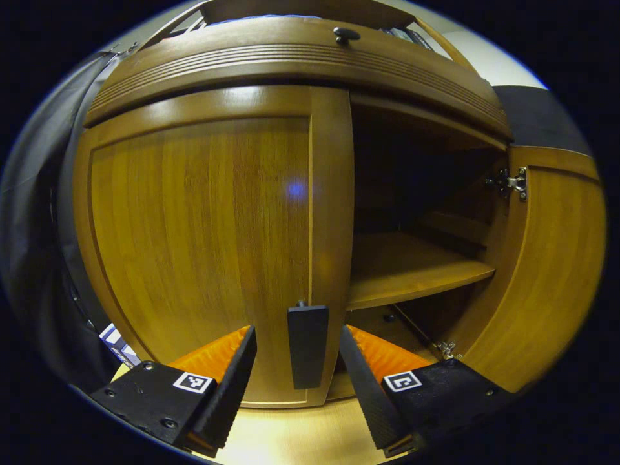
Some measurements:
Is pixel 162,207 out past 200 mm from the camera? No
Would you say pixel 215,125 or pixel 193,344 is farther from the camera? Pixel 193,344
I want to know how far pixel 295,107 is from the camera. About 124 mm
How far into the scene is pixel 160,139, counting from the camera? About 116 mm
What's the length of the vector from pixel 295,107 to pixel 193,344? About 283 mm
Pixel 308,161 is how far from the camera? About 140 mm
